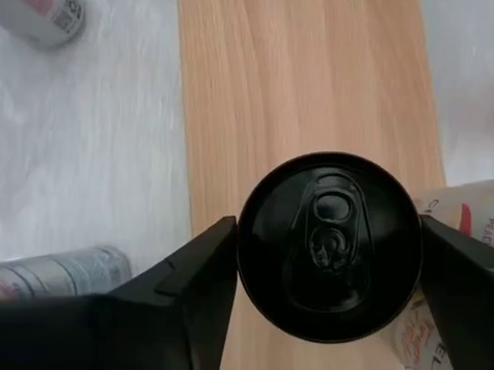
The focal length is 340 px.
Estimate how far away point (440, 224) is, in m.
0.107
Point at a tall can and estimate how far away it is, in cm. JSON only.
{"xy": [44, 19], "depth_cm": 26.6}
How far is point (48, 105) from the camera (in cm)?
29.9
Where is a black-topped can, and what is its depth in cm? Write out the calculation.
Position in the image: (330, 251)
Edges: (329, 153), (329, 342)
Size in the image = 342 − 153 = 189 px
Real size ≈ 5.5 cm
Distance from the camera = focal length × real size ÷ size in the image = 340 × 5.5 ÷ 189 = 9.9 cm
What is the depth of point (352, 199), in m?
0.099
